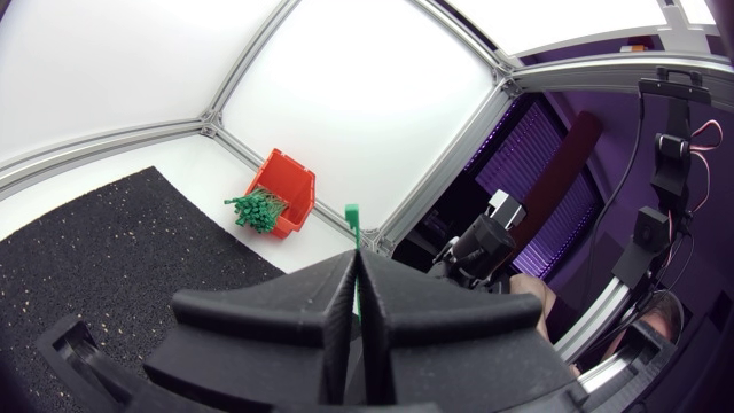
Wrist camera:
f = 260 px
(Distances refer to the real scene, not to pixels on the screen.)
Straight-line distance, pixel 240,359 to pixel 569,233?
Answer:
4112mm
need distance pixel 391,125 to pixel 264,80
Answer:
433mm
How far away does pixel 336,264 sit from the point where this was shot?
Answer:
84mm
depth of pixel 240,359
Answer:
34mm
